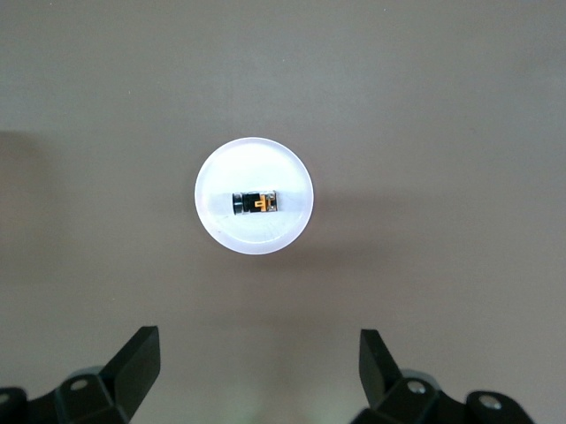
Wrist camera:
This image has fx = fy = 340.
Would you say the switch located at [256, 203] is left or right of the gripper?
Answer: Left.
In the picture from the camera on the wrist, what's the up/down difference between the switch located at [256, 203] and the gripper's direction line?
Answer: Up by 1.3 inches.
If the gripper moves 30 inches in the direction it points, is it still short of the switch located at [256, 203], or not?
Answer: No.
